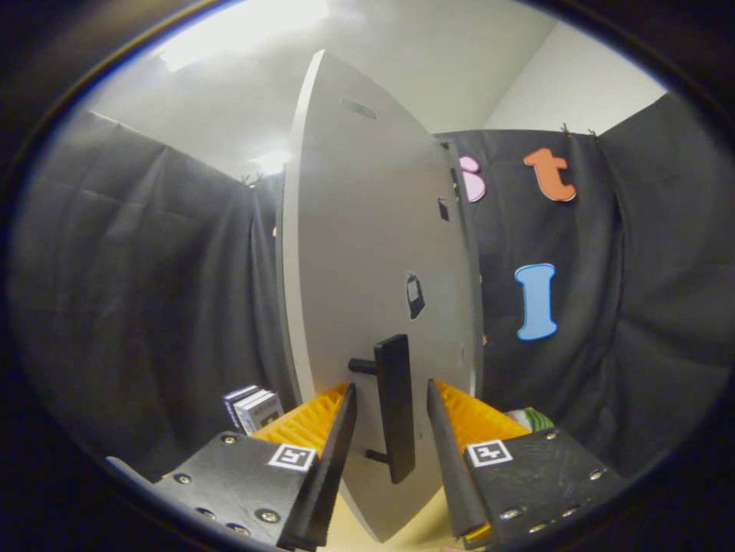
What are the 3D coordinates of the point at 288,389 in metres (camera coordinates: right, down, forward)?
(-0.375, 0.580, 0.997)

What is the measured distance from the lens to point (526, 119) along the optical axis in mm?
1140

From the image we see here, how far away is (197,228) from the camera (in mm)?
849

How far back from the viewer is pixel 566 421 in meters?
0.651

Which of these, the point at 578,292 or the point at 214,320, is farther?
the point at 214,320

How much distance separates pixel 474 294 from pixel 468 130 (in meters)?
0.889

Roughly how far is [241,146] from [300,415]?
2.027 metres

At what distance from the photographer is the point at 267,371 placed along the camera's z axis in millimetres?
1046

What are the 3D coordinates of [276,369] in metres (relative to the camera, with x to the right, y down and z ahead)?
(-0.428, 0.485, 1.028)

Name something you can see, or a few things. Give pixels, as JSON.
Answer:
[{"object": "small dark sticker", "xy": [415, 294]}, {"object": "handle", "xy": [396, 407]}, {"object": "cabinet door", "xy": [356, 231]}]

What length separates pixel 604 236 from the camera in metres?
0.613

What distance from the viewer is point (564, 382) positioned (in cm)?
67.7

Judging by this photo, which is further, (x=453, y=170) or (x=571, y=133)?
(x=571, y=133)

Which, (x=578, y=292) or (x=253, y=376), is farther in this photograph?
(x=253, y=376)

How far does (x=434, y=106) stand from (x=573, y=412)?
2.681m

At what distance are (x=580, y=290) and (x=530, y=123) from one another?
136.8 centimetres

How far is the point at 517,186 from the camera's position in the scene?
760 mm

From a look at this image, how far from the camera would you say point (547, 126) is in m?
0.870
